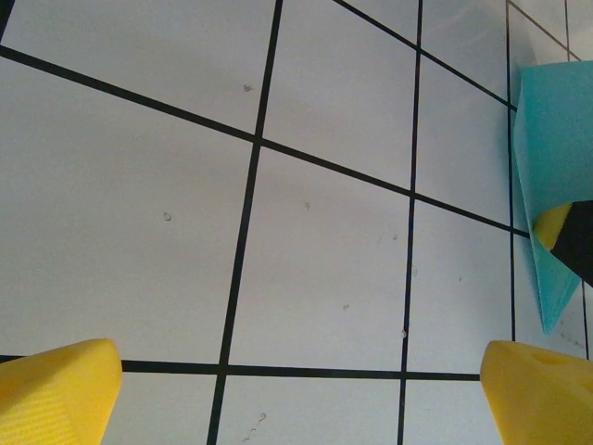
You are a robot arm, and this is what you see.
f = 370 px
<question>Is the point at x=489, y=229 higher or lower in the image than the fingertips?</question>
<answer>The point at x=489, y=229 is higher in the image.</answer>
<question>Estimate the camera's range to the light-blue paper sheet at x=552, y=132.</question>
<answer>Its depth is about 272 mm.</answer>
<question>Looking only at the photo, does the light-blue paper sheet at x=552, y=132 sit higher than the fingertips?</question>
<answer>Yes.</answer>
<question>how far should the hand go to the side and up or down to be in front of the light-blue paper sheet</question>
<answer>The move is 191 mm to the right and 14 mm up.</answer>
